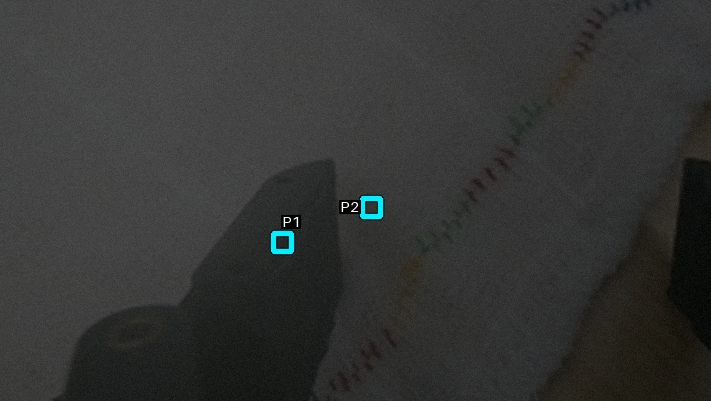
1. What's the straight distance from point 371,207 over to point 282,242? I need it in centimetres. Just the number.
3.2
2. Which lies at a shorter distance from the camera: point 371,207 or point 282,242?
point 282,242
